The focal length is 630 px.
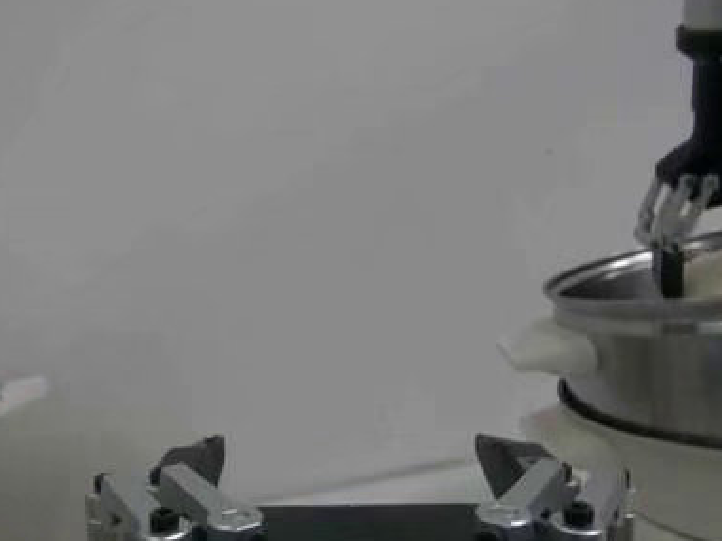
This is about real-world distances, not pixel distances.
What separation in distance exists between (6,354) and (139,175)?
0.916ft

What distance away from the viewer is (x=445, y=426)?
2.374ft

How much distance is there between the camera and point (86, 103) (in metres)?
0.71

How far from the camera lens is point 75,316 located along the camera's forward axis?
2.394 feet

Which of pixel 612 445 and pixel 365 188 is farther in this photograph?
pixel 365 188

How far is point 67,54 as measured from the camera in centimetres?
71.0

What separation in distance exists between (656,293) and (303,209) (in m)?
0.38

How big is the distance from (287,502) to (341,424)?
10.7 cm

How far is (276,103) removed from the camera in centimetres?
70.4

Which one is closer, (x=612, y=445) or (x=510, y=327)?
(x=612, y=445)

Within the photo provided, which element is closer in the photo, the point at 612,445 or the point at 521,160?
the point at 612,445

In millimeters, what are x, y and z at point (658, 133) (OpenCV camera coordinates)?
(315, -144, 691)

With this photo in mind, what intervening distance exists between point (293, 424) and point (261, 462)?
0.06m

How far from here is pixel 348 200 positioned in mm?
708

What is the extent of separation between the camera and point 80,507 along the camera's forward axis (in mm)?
745

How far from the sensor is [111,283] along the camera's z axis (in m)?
0.72

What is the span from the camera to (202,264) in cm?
72.0

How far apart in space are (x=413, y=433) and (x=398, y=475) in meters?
0.05

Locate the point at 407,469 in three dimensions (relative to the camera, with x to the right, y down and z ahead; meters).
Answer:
(0.053, 0.233, 0.723)

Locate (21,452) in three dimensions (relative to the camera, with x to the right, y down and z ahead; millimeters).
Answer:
(-426, 228, 743)

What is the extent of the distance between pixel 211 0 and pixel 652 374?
1.997ft
